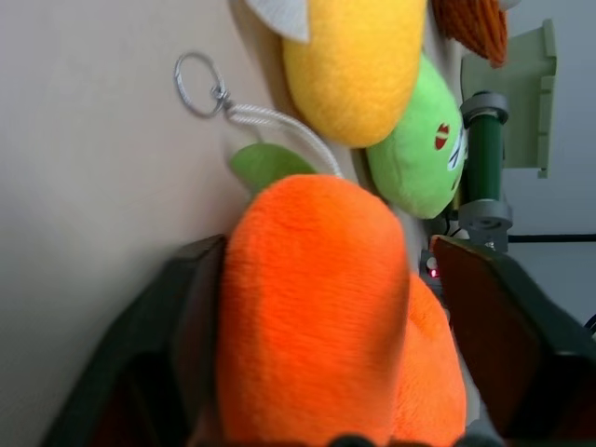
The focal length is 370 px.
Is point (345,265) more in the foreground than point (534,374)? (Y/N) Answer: N
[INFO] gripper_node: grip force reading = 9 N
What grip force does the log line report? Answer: The log line reports a grip force of 9 N.
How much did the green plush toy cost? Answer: The photo doesn't show what it cost, so I can't tell.
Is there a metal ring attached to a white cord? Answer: Yes, there is.
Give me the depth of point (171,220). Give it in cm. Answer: 9.0
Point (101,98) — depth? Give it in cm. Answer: 7.9
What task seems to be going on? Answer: Picking up a soft orange toy
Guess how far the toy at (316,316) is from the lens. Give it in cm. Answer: 8.1
